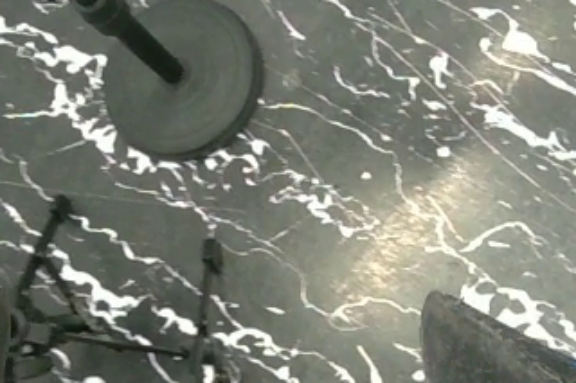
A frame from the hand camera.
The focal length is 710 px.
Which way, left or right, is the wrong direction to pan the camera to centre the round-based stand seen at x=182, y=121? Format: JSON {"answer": "right"}
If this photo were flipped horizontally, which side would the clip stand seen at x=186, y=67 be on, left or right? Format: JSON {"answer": "right"}
